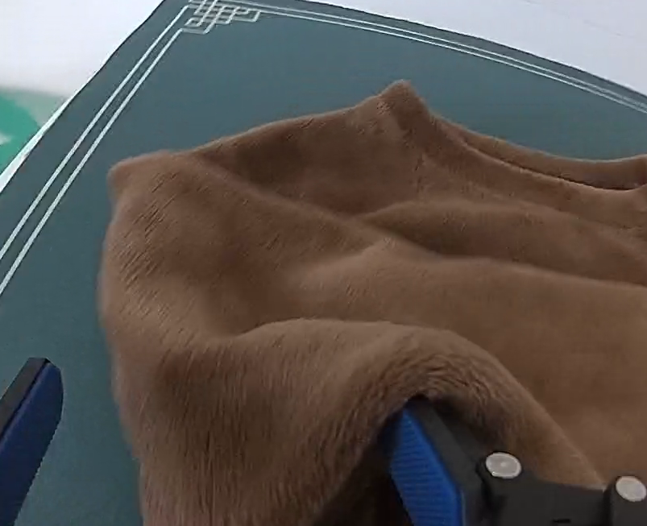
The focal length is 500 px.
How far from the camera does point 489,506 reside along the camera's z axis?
7.4 cm

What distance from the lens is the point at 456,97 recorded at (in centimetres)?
36.2

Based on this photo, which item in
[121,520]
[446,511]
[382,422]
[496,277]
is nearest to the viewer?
[446,511]

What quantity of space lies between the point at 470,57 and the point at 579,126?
117 millimetres

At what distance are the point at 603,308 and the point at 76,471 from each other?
0.785ft

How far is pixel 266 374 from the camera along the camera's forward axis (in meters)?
0.11

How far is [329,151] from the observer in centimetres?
24.5

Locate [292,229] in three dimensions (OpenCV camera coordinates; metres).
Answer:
(-0.013, -0.014, 0.201)

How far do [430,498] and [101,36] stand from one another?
57.5 cm

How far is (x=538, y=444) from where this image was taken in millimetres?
114

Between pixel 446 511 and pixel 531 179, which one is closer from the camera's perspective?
pixel 446 511

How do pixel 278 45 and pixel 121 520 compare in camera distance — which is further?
pixel 278 45

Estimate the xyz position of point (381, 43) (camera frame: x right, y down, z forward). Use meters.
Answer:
(0.057, -0.187, 0.398)

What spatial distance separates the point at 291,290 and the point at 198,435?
8.4 cm

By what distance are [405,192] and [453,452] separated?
0.583ft

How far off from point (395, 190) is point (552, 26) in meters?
0.32

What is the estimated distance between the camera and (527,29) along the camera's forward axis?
424 mm

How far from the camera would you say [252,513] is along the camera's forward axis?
10.0cm

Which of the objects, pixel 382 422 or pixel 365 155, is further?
pixel 365 155

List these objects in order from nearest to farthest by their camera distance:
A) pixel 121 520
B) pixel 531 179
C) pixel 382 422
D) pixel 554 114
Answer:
pixel 382 422 → pixel 121 520 → pixel 531 179 → pixel 554 114

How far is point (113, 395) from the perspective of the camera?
18.5cm

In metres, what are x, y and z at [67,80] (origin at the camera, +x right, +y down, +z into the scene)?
(-0.320, -0.233, 0.538)

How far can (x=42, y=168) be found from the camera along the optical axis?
0.839 ft
